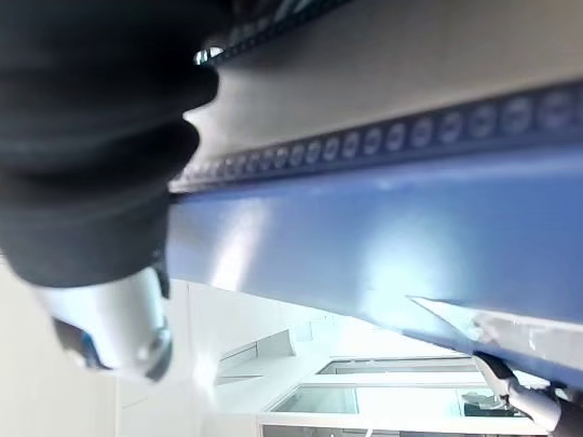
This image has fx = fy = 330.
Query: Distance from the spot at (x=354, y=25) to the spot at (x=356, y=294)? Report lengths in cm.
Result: roughly 6.2 cm
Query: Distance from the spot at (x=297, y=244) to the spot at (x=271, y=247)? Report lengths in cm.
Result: roughly 0.9 cm
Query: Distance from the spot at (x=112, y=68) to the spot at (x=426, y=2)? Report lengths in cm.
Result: roughly 5.1 cm
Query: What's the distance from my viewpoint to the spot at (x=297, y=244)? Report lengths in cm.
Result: The depth is 7.0 cm.
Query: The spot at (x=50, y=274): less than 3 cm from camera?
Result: no
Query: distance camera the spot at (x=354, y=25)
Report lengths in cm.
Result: I'd estimate 6.6 cm.
